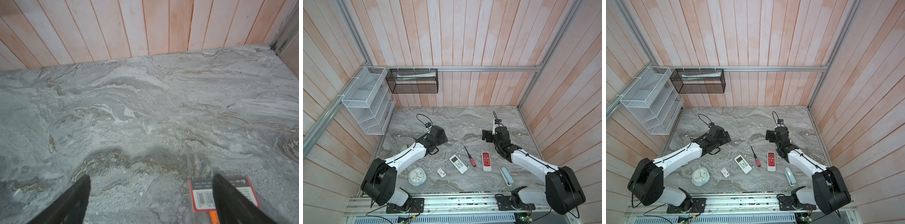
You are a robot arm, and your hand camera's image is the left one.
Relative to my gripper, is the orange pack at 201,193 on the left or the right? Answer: Looks like right.
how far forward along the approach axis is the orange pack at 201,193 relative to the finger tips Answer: Roughly 0.053m.
